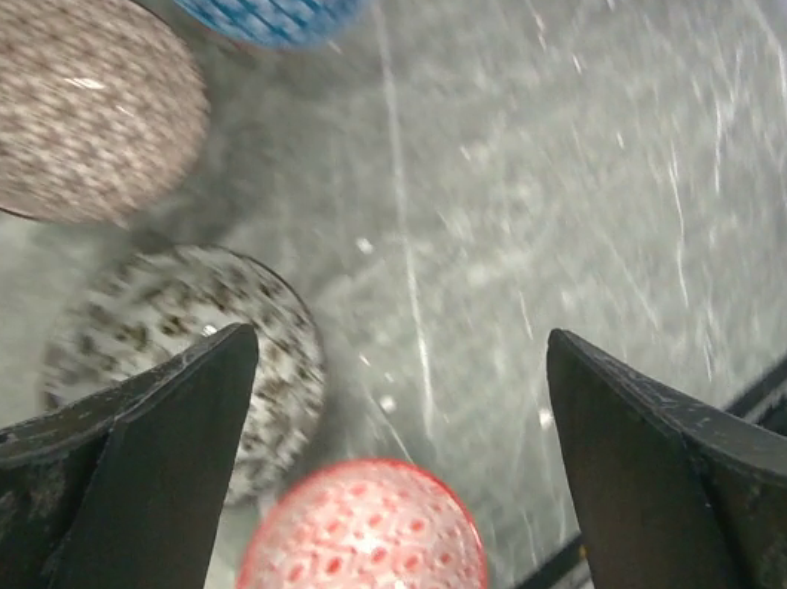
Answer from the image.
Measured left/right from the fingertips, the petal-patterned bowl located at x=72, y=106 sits one hundred sixty-seven millimetres left.
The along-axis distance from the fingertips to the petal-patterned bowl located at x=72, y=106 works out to one hundred sixty-one millimetres.
